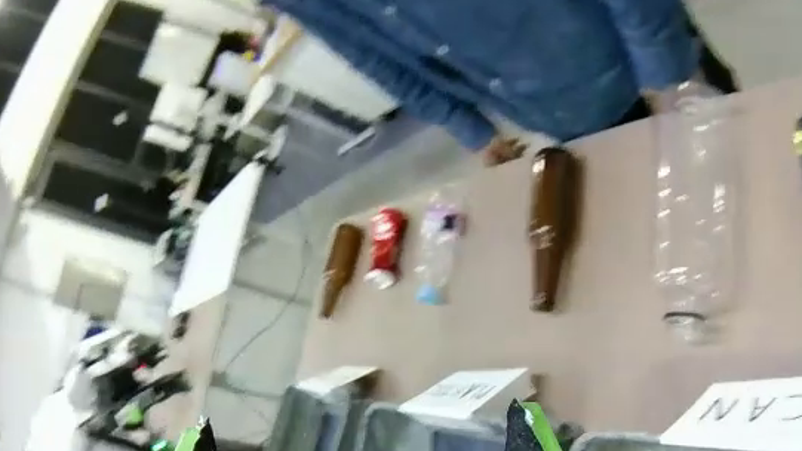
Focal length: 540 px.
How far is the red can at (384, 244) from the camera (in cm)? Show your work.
Physical size ≈ 12.6 cm
Endpoints: (378, 286), (391, 207)
Apparent size = sqrt((391 - 378)^2 + (286 - 207)^2) = 80 px
Distance from the camera = focal length * physical size / apparent size = 540 * 12.6 / 80 = 85.0 cm
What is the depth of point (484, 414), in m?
0.49
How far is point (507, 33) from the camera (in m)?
0.50
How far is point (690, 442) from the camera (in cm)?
29.4
